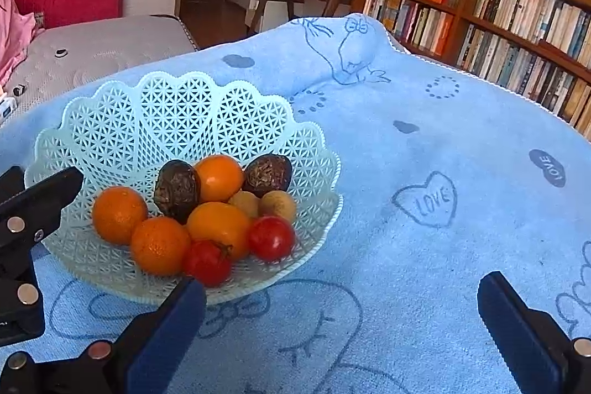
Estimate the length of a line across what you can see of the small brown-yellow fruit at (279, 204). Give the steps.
Physical size ~ 2.5 cm
Endpoints: (261, 199), (296, 210)
Apparent size = sqrt((296 - 261)**2 + (210 - 199)**2) = 37 px
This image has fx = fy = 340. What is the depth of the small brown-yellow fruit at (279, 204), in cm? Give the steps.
Distance = focal length * physical size / apparent size = 340 * 2.5 / 37 = 23.0 cm
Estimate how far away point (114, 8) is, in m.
2.33
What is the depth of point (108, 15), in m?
2.33
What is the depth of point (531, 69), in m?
1.18
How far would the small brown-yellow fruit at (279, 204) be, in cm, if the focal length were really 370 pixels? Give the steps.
Distance = focal length * physical size / apparent size = 370 * 2.5 / 37 = 25.0 cm
